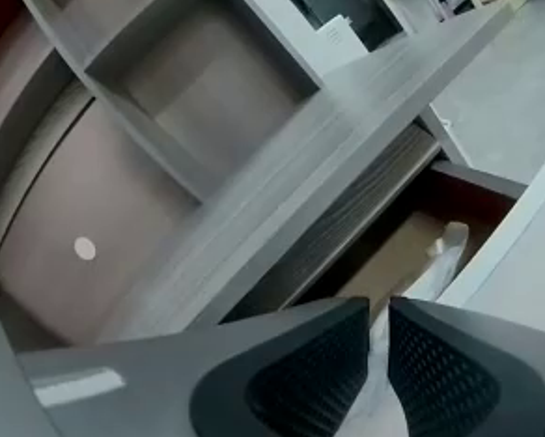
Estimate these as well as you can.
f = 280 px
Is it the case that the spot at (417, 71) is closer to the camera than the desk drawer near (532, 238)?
No

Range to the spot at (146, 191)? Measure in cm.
Roughly 58.0 centimetres

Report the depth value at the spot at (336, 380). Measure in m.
Roughly 0.092 metres

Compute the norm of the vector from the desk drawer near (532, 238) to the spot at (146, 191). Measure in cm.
Roughly 61.1 centimetres

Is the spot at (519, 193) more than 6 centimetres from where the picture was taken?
Yes

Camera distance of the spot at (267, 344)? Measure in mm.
Roughly 76 millimetres

